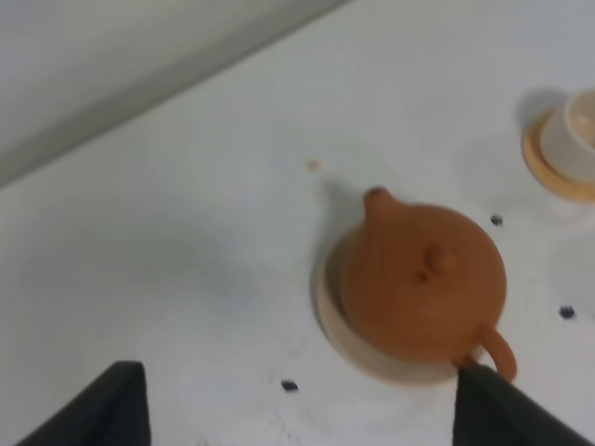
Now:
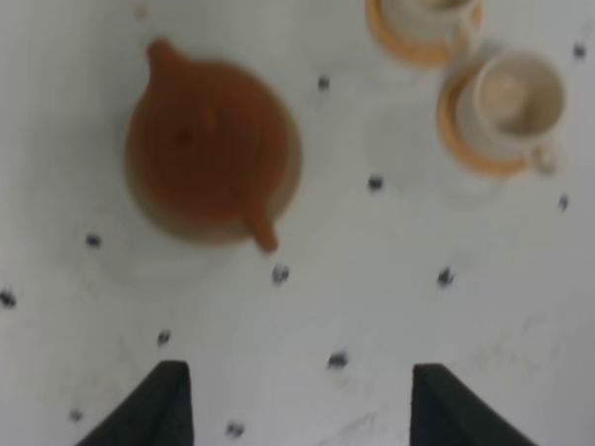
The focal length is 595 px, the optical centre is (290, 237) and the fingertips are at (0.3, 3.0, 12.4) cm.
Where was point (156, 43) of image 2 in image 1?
[374, 190]
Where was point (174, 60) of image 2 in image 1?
[395, 203]
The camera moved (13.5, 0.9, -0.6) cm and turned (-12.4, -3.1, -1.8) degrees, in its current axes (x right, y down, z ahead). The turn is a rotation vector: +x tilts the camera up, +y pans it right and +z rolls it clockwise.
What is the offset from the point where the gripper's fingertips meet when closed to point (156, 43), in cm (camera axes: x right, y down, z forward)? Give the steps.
Same point in image 1: (374, 190)
Lens distortion: small
With the camera's turn undone = (374, 190) rotated by (12.4, 3.1, 1.8) degrees = (415, 58)
Disparity in x = 415 - 156 = 259 px
Pixels from centre = 415 - 290 = 125 px
Depth = (focal length * move right - pixels from centre * move ahead) / disparity = (595 * 13.5 - 125 * (-0.6)) / 259 = (8032.5 - (-75)) / 259 = 8107.5 / 259 = 31.3 cm
Right of the camera = (x - centre x) * depth / focal length = (156 - 290) * 31.3 / 595 = -7.0 cm
Down from the camera = (y - centre y) * depth / focal length = (43 - 237) * 31.3 / 595 = -10.2 cm
Offset = (right, down, depth) - fingertips = (-7.0, -10.2, 31.3) - (0.3, 3.0, 12.4) = (-7.3, -13.2, 18.9) cm
Between the fingers? no
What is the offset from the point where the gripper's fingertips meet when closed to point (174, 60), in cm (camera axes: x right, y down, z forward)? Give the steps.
Same point in image 1: (395, 203)
Lens distortion: small
With the camera's turn undone = (395, 203) rotated by (12.4, 3.1, 1.8) degrees = (436, 73)
Disparity in x = 436 - 174 = 262 px
Pixels from centre = 436 - 290 = 146 px
Depth = (focal length * move right - pixels from centre * move ahead) / disparity = (595 * 13.5 - 146 * (-0.6)) / 262 = (8032.5 - (-87.6)) / 262 = 8120.1 / 262 = 31.0 cm
Right of the camera = (x - centre x) * depth / focal length = (174 - 290) * 31.0 / 595 = -6.0 cm
Down from the camera = (y - centre y) * depth / focal length = (60 - 237) * 31.0 / 595 = -9.2 cm
Offset = (right, down, depth) - fingertips = (-6.0, -9.2, 31.0) - (0.3, 3.0, 12.4) = (-6.3, -12.2, 18.6) cm
Between the fingers? no
